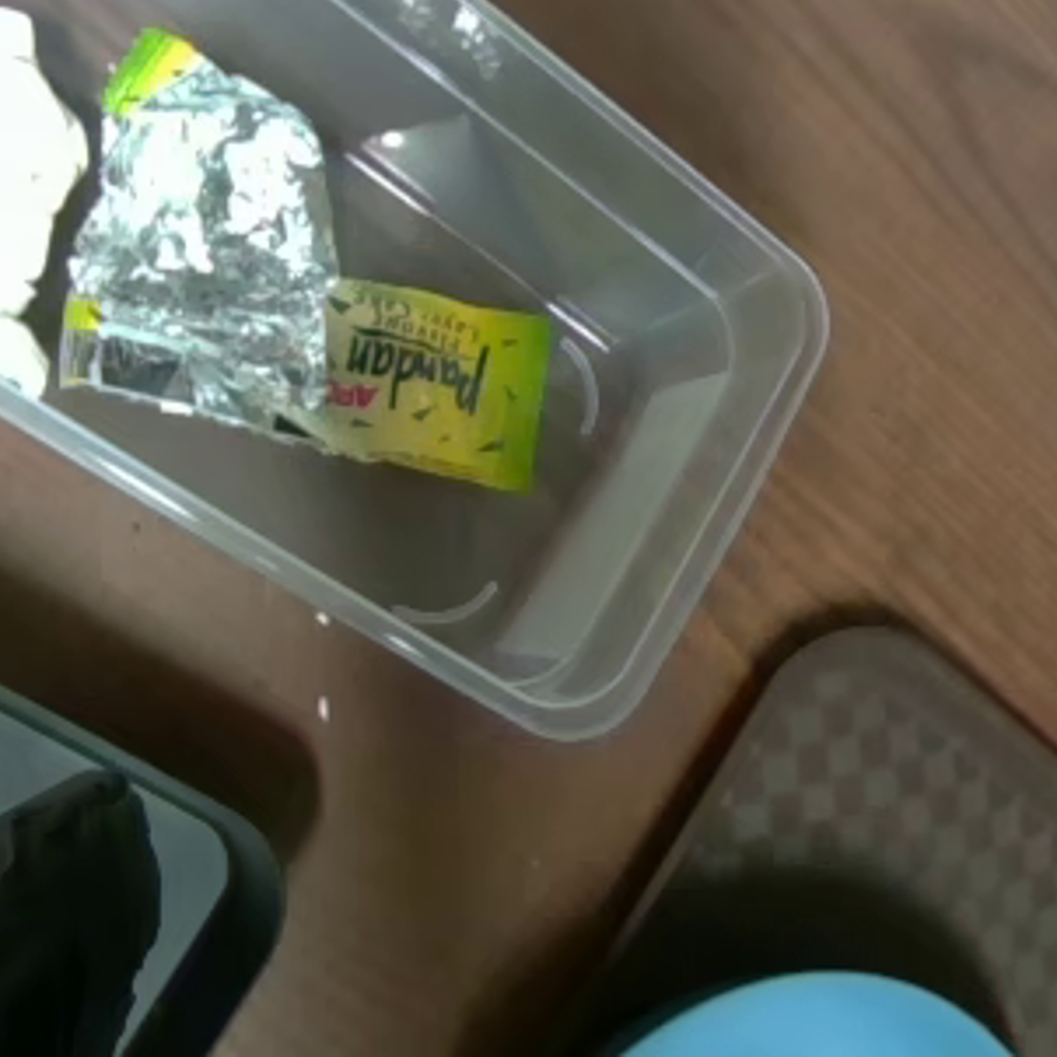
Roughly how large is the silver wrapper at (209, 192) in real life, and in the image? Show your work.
Actual size ~ 8.7 cm
Opposite edges: (190, 408), (220, 70)
Size in pixels = sqrt((220 - 190)**2 + (408 - 70)**2) = 339 px
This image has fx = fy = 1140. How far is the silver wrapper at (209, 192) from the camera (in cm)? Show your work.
Depth = focal length * actual size / size in pixels = 1140 * 8.7 / 339 = 29.3 cm
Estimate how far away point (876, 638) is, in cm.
38.8
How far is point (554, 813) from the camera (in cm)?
33.9
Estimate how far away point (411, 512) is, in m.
0.333
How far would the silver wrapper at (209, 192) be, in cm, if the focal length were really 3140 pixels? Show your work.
Depth = focal length * actual size / size in pixels = 3140 * 8.7 / 339 = 80.6 cm
